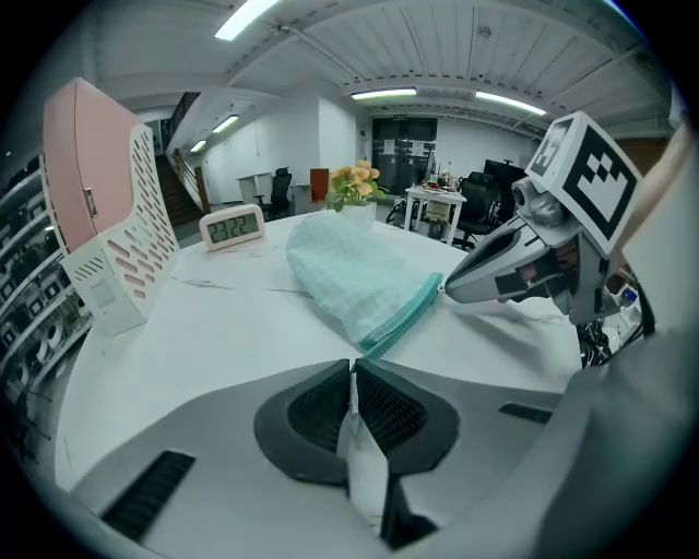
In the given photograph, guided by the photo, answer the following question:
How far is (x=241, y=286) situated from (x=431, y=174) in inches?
107.44

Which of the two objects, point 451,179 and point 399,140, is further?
point 399,140

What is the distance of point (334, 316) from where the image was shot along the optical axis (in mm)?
146

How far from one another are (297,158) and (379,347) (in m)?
3.689

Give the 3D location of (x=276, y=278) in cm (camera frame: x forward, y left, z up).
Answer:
(21.1, 9.9, 0.0)

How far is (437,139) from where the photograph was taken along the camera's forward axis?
3.070 m

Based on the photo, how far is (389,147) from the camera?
12.382 ft

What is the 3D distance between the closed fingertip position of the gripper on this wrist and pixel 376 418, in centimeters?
4.3

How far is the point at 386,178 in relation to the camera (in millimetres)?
4236

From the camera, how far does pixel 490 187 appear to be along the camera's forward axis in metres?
1.592

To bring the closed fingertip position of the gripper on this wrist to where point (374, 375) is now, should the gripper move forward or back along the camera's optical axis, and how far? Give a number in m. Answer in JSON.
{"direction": "back", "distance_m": 0.026}

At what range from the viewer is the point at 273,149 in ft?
8.981

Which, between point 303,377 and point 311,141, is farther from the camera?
point 311,141

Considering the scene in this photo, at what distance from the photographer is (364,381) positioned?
0.302 ft

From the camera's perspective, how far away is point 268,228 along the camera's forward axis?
1.316 ft

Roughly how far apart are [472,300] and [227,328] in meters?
0.242

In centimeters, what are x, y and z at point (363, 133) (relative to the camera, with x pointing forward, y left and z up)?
(342.3, -32.4, 374.8)

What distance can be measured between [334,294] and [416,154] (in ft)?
16.770

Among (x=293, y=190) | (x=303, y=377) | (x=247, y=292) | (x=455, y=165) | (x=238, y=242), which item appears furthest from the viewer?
(x=455, y=165)

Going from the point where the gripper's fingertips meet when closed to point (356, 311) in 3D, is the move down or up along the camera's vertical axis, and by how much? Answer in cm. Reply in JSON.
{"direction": "up", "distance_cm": 2.5}

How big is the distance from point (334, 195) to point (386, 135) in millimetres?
5149

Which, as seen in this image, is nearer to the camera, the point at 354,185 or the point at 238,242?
the point at 354,185

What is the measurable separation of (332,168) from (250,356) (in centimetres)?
371.2

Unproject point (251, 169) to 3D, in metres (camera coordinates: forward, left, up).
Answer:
(3.125, 2.330, 2.585)

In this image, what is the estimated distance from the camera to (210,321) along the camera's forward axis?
144 mm

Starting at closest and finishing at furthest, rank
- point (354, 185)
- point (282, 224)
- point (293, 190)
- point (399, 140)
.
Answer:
1. point (354, 185)
2. point (282, 224)
3. point (293, 190)
4. point (399, 140)

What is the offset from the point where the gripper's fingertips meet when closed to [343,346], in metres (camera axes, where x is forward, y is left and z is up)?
(0.021, 0.014, -0.003)
